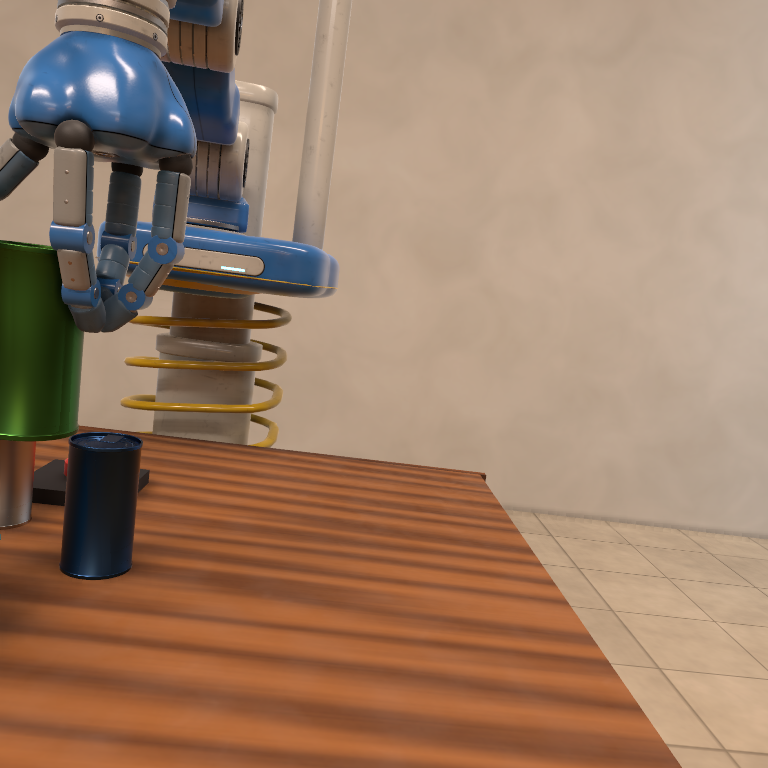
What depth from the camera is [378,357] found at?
360.9cm

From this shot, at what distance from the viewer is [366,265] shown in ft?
11.622

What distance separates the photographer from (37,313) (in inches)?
15.40

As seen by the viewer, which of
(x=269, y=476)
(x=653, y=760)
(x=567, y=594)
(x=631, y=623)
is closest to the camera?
(x=653, y=760)

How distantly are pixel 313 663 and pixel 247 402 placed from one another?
765 millimetres

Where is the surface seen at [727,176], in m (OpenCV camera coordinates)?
(1.742, -1.052, 3.567)

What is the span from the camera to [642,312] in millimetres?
3642

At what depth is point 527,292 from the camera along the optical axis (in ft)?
11.809

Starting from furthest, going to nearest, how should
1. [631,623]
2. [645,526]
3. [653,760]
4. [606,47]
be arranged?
1. [645,526]
2. [606,47]
3. [631,623]
4. [653,760]

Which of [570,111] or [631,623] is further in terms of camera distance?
[570,111]

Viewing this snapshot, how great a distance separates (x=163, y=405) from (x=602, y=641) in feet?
6.038

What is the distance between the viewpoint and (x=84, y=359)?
11.615ft

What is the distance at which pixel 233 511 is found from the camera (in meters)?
0.777

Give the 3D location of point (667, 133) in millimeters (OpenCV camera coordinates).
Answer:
(1420, -1255, 3523)

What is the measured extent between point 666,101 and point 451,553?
345.5 cm

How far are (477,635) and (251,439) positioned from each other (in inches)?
124.69

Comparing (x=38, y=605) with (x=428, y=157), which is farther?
(x=428, y=157)

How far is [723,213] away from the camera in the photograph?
141.39 inches

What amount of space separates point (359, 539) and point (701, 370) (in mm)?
3416

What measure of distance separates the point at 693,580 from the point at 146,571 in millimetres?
2988

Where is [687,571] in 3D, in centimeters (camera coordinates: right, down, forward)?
(136.5, 84.3, 316.3)

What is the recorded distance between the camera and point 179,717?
1.352 ft

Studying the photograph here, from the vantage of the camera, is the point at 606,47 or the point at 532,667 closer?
the point at 532,667
